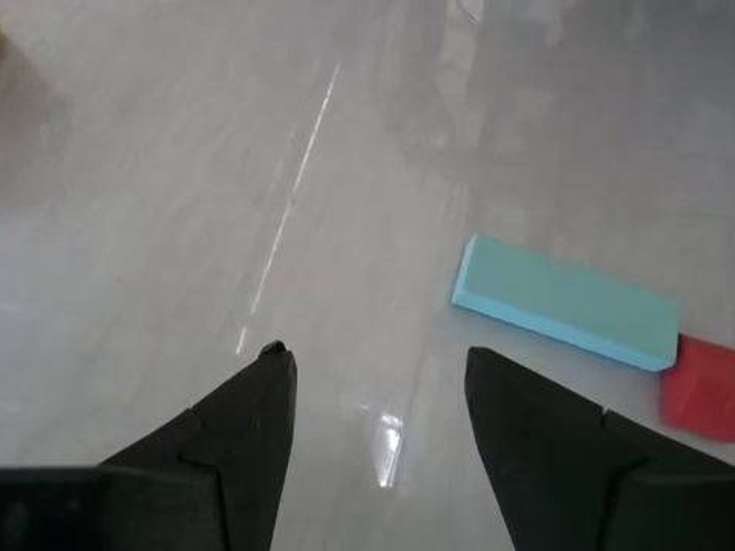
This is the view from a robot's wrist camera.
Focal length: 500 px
**Question:** depth check: pixel x=241, y=495 beyond pixel x=239, y=179? Return a boolean.
**Answer:** False

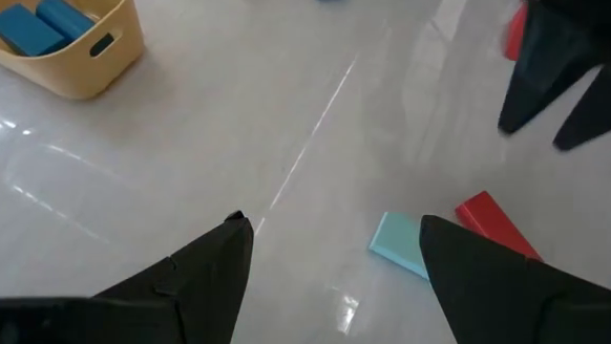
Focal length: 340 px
**Question:** depth check: pixel x=507, y=174 beyond pixel x=313, y=278? Return a boolean.
**Answer:** True

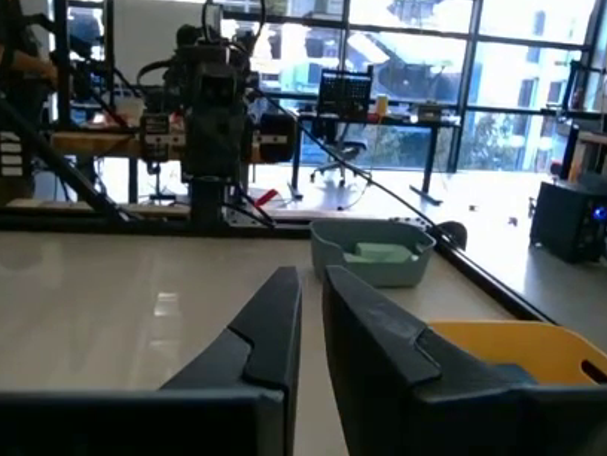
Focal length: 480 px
**Question:** depth check: pixel x=601, y=27 beyond pixel x=52, y=157? Return a boolean.
**Answer:** True

